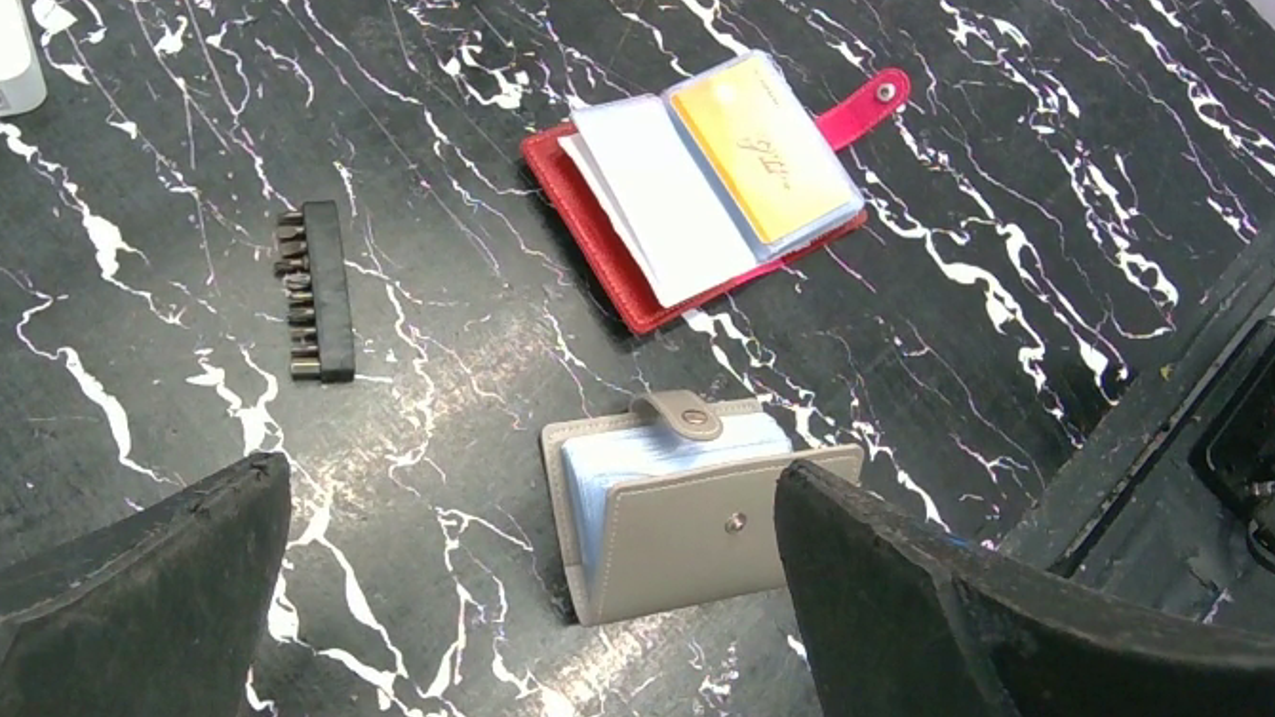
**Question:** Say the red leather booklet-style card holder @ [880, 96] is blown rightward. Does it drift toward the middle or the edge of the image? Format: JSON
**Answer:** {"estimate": "the edge"}

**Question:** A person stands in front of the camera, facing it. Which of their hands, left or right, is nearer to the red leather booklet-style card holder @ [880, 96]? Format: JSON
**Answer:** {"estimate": "left"}

